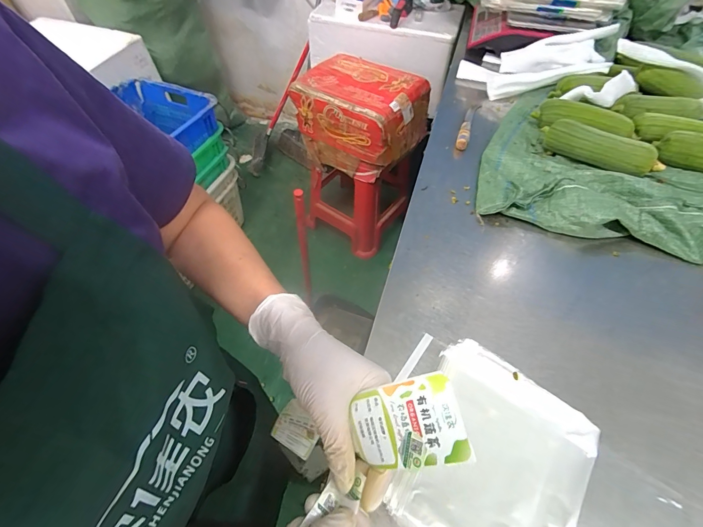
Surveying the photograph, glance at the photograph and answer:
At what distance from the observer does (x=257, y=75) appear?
6.437 ft

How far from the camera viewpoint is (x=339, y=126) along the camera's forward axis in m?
1.19

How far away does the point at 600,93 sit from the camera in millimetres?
804

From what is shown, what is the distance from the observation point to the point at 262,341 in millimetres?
302

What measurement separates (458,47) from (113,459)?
52.22 inches

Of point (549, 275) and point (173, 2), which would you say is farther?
point (173, 2)

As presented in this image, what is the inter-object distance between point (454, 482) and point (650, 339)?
0.36 m

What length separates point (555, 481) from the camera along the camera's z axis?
394 millimetres

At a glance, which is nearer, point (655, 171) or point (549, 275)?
point (549, 275)

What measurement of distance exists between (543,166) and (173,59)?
155.6cm

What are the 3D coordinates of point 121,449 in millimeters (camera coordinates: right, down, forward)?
(-135, 109, 208)

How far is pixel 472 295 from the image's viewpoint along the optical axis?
21.38 inches

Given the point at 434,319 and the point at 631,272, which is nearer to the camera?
the point at 434,319

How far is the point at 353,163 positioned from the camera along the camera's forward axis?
127.7 cm

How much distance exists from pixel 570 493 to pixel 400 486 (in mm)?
184

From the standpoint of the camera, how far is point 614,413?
1.469 feet

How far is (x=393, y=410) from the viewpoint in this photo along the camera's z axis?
0.23m

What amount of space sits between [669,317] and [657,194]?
219 mm

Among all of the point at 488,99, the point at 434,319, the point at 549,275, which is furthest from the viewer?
the point at 488,99

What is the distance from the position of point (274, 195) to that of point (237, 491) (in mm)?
1573

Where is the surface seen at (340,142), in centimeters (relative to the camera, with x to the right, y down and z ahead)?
(-4.0, -42.3, 124.4)

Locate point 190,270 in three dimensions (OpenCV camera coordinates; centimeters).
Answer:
(-15.9, 0.7, 35.0)

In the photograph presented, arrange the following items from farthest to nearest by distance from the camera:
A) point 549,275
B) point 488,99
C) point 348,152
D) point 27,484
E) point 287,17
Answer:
1. point 287,17
2. point 348,152
3. point 488,99
4. point 549,275
5. point 27,484
